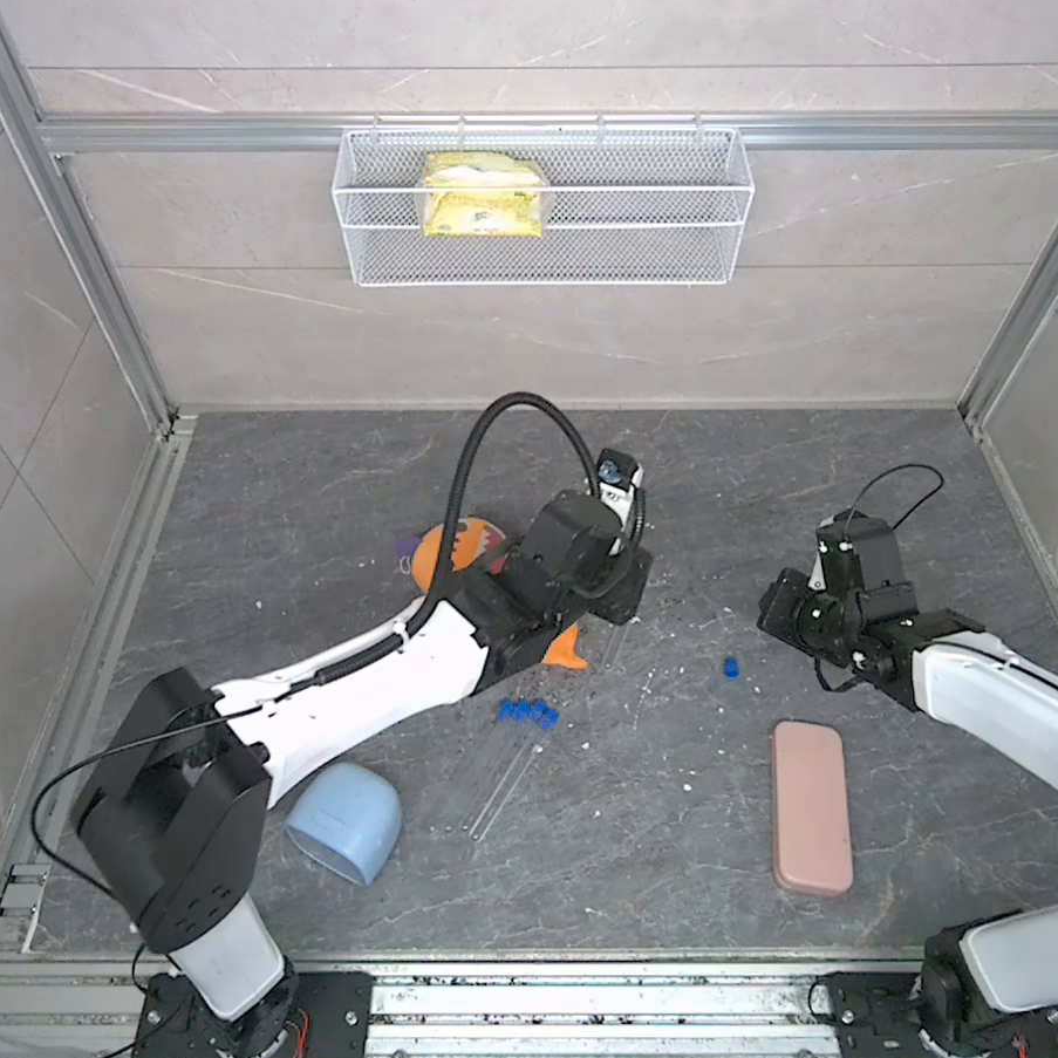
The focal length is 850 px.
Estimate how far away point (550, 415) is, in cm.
69.2
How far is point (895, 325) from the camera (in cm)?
116.5
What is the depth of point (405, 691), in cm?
54.2
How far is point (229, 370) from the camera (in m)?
1.222
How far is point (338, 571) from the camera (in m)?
1.064
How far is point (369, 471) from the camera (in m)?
1.166
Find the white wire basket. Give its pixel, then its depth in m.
(683, 216), 0.903 m
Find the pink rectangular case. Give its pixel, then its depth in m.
(809, 772), 0.871 m
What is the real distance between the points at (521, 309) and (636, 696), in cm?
52.2
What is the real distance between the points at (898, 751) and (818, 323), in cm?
55.7
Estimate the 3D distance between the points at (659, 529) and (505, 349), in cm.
33.2
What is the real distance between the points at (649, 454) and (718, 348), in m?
0.177
